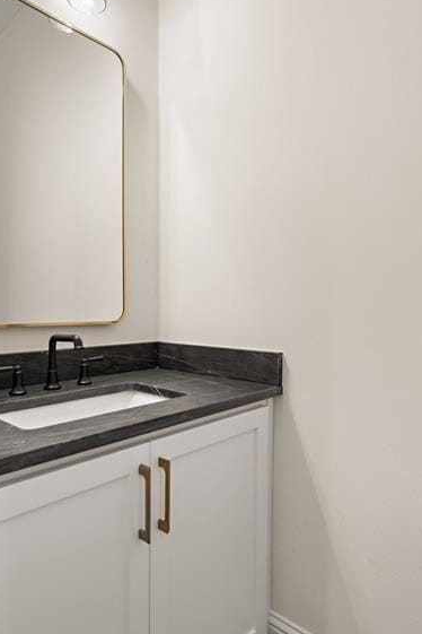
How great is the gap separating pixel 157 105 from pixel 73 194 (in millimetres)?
573

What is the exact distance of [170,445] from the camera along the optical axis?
1.09 meters

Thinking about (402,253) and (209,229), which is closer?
(402,253)

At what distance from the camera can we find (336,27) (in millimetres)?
1346

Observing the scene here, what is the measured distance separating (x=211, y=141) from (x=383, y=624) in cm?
158

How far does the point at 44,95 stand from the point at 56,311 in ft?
2.29

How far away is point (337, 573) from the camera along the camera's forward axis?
133 cm

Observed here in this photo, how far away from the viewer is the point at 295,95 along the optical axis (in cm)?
143

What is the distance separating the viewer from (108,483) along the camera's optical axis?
0.95m

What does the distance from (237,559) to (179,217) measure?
119cm

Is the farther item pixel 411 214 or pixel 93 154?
pixel 93 154

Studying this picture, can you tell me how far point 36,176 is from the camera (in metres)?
1.45

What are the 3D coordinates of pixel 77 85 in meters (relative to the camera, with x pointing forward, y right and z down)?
(1.55, -0.46, -0.78)

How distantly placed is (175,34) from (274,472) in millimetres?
1651

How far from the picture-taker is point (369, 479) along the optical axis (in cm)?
127

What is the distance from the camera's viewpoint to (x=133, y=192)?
1758 mm

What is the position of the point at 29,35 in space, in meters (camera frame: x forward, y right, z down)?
(1.42, -0.56, -0.87)

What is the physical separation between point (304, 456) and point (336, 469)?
0.36 ft

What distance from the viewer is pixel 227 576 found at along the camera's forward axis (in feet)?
4.15

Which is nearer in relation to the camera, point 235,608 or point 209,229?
point 235,608

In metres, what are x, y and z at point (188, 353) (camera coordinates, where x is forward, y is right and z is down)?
(1.71, -0.08, 0.14)
